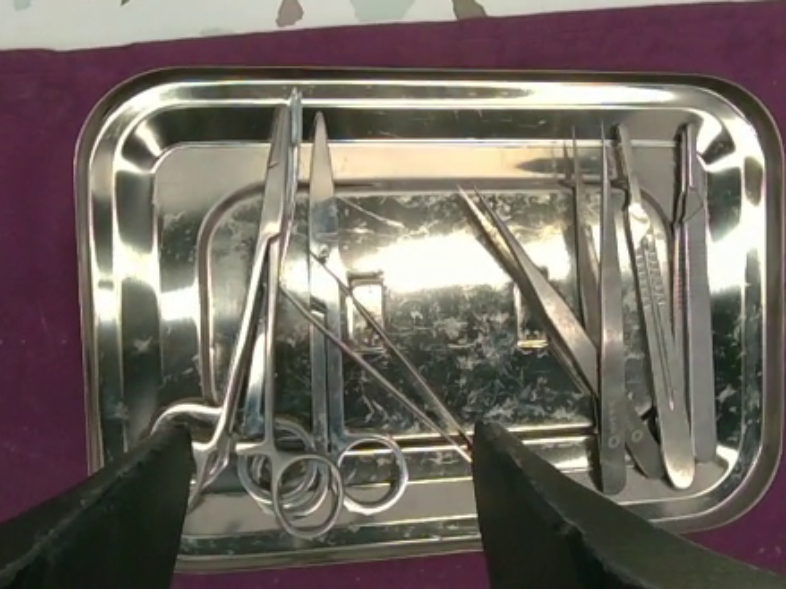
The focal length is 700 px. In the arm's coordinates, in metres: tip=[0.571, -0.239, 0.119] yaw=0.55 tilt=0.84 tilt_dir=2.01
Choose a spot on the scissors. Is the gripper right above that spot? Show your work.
Scissors: pixel (308, 482)
Going straight down, the gripper lands at: (310, 386)
Error right in the image: about -0.001 m
Error up in the image: about -0.034 m
Image right, in the arm's axes = (cos(yaw), sin(yaw)) = (cos(0.55), sin(0.55)) = (0.853, 0.523)
Image up, in the arm's axes = (-sin(yaw), cos(yaw)) = (-0.523, 0.853)
Move = error right * image right + error up * image up = -0.001 * (0.853, 0.523) + (-0.034) * (-0.523, 0.853) = (0.017, -0.030) m
New position = tip + move = (0.571, -0.239) + (0.017, -0.030) = (0.588, -0.269) m
Distance to move = sqrt(0.017^2 + (-0.030)^2) = 0.034 m
Lined up (within 0.02 m)? 0.034 >= 0.02, so no
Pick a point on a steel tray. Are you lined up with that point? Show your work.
Steel tray: pixel (106, 240)
Going straight down, the gripper lands at: (310, 386)
Error right in the image: about -0.068 m
Error up in the image: about 0.048 m
Image right, in the arm's axes = (cos(yaw), sin(yaw)) = (cos(0.55), sin(0.55)) = (0.853, 0.523)
Image up, in the arm's axes = (-sin(yaw), cos(yaw)) = (-0.523, 0.853)
Move = error right * image right + error up * image up = -0.068 * (0.853, 0.523) + 0.048 * (-0.523, 0.853) = (-0.083, 0.005) m
New position = tip + move = (0.571, -0.239) + (-0.083, 0.005) = (0.488, -0.234) m
Distance to move = sqrt((-0.083)^2 + 0.005^2) = 0.083 m
Lined up (within 0.02 m)? 0.083 >= 0.02, so no
